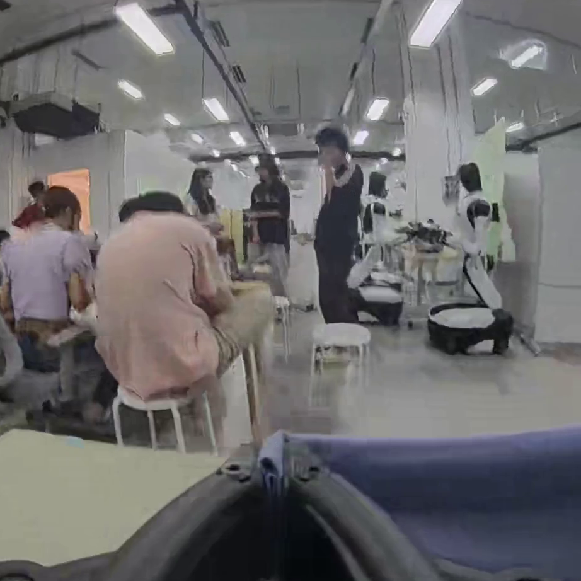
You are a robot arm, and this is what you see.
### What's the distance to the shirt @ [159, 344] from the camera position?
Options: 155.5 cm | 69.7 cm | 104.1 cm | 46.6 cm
104.1 cm

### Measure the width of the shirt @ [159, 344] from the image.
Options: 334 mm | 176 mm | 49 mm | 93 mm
334 mm

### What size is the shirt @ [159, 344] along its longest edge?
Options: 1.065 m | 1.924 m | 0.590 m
0.590 m

